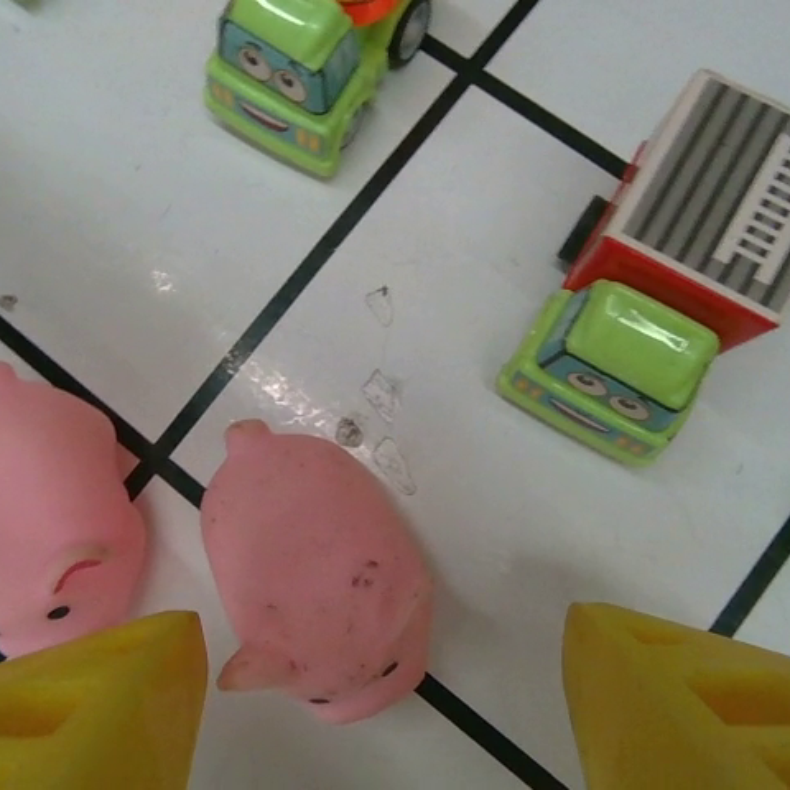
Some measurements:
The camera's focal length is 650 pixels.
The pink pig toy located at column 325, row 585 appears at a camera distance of 10 centimeters.
